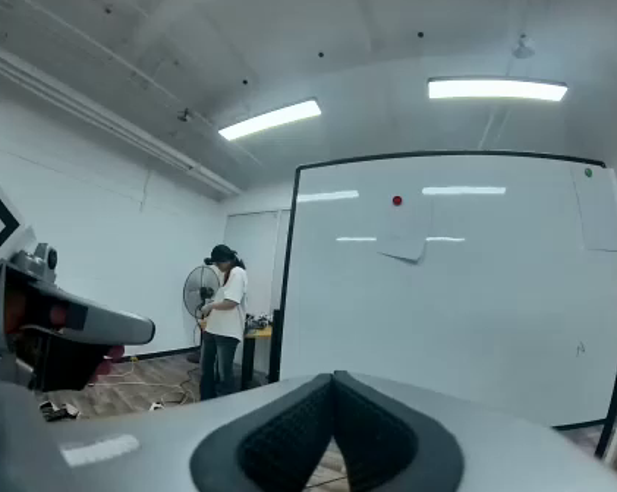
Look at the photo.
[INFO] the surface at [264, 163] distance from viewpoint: 11.9 ft.
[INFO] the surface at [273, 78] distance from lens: 8.1 ft.
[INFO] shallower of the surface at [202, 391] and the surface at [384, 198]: The surface at [384, 198].
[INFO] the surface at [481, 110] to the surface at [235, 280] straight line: 10.8 ft.
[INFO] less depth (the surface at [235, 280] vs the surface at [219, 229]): The surface at [235, 280].
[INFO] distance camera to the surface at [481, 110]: 6.6 ft.
